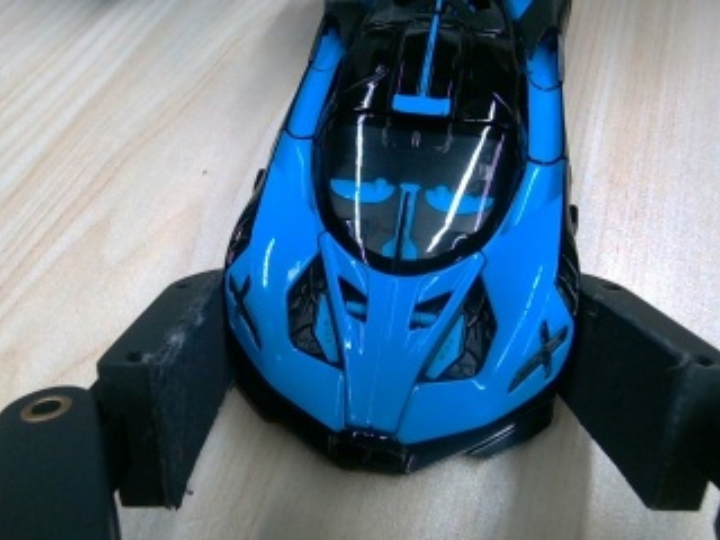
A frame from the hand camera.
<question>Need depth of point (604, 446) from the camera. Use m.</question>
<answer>about 0.078m</answer>
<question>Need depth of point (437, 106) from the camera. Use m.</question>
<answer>about 0.089m</answer>
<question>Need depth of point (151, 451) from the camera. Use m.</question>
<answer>about 0.064m</answer>
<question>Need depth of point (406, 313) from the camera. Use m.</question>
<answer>about 0.079m</answer>
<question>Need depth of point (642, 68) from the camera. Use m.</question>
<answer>about 0.150m</answer>
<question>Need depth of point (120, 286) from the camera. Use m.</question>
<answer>about 0.118m</answer>
